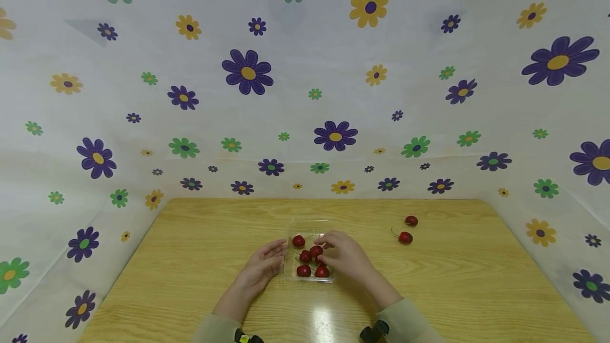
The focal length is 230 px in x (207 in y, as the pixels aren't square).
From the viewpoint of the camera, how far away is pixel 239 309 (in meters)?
0.454

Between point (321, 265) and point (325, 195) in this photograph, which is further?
point (325, 195)

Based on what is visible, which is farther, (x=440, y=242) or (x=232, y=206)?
(x=232, y=206)

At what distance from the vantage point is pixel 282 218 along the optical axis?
687mm

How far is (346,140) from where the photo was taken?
54.5 centimetres

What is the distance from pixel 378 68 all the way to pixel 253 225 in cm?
53.3

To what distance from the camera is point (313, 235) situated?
0.636 metres

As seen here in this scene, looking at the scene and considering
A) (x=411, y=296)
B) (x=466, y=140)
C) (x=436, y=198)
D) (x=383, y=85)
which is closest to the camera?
(x=383, y=85)

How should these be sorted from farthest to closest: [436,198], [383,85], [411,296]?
1. [436,198]
2. [411,296]
3. [383,85]

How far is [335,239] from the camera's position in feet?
1.663

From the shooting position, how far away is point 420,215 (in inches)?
26.64

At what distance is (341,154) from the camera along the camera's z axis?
1.926 ft

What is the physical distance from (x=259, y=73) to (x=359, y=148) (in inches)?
11.51

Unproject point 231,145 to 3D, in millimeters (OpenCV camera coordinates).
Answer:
(-184, -73, 594)

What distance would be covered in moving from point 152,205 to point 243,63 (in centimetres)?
53.4

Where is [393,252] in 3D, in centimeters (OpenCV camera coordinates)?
(22.2, 22.4, 58.6)

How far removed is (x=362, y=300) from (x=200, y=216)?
0.506 meters

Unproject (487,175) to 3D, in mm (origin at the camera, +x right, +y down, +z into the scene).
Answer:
(500, 11, 639)

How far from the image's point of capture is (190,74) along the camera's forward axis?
465 millimetres

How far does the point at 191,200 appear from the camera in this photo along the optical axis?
75.4 cm

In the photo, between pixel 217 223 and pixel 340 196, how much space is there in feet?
1.238

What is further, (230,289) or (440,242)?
(440,242)

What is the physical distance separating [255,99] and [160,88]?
20.0cm
